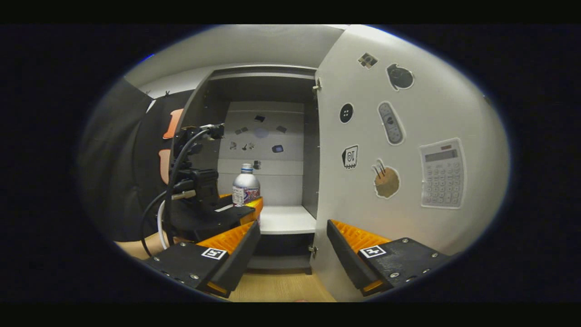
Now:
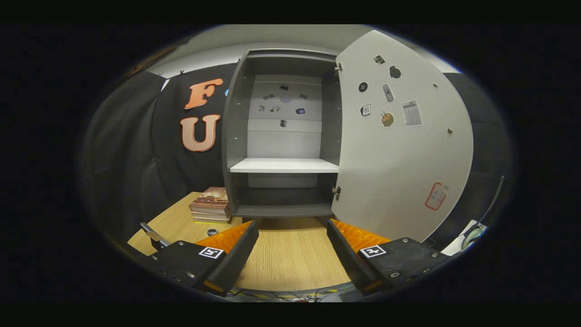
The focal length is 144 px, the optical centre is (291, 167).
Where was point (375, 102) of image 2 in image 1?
[365, 143]
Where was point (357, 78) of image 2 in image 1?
[338, 98]
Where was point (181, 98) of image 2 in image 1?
[162, 124]
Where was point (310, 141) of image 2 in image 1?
[289, 186]
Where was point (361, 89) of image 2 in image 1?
[344, 117]
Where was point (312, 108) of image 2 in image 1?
[291, 144]
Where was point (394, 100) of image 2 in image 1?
[404, 140]
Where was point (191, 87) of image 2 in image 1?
[172, 113]
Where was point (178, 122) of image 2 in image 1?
[157, 152]
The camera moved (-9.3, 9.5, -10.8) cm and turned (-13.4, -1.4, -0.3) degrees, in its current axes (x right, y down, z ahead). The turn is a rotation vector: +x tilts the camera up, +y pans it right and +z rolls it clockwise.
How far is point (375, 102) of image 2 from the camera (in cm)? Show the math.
Same point in image 1: (365, 143)
Lens distortion: too large to triangulate
Depth: about 25.6 cm
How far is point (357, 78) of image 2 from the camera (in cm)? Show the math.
Same point in image 1: (338, 98)
Lens distortion: too large to triangulate
Depth: about 30.4 cm
